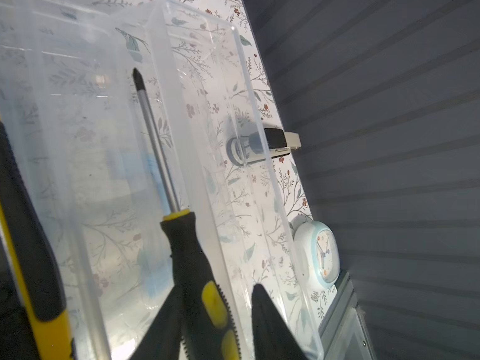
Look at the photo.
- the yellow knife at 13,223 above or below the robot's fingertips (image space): Above
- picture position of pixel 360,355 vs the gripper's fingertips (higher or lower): Lower
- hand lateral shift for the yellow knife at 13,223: Left 9cm
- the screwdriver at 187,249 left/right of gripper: Left
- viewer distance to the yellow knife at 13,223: 9cm
